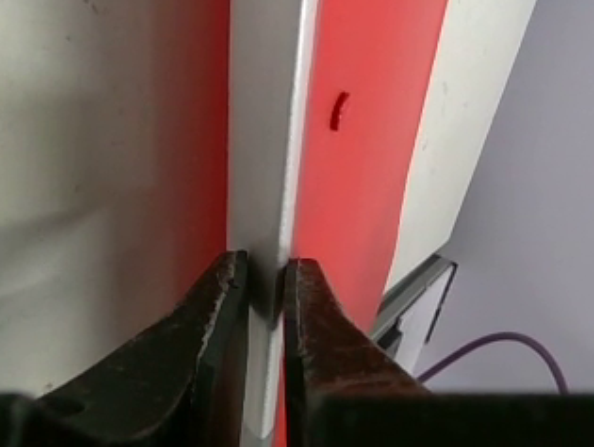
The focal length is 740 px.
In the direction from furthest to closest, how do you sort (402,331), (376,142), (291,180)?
(402,331)
(376,142)
(291,180)

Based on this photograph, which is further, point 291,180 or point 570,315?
point 570,315

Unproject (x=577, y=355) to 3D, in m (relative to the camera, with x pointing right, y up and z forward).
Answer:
(0.273, -0.128, 0.724)

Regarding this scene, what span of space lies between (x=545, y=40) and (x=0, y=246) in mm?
632

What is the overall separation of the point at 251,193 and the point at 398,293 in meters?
0.43

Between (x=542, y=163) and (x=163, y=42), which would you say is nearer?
(x=163, y=42)

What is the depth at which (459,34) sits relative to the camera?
399mm

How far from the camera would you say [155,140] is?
0.543 feet

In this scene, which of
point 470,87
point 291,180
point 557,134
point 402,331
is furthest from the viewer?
point 557,134

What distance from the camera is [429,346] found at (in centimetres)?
78.0

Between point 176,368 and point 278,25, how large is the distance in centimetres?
6.2

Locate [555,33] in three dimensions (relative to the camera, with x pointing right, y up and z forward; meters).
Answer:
(0.236, 0.174, 0.667)

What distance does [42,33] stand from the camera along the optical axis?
0.12 meters

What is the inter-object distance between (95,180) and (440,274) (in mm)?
562

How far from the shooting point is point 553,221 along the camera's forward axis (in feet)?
2.31

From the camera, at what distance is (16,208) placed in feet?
0.43

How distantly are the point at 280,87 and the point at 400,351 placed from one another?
0.54m

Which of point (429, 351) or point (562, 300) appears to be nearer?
point (562, 300)

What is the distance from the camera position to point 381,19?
0.24 m

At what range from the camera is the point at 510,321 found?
29.23 inches

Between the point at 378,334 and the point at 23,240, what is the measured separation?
15.35 inches

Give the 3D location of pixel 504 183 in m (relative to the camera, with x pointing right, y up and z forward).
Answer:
(0.200, 0.039, 0.714)

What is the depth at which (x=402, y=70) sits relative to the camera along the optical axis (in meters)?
0.29
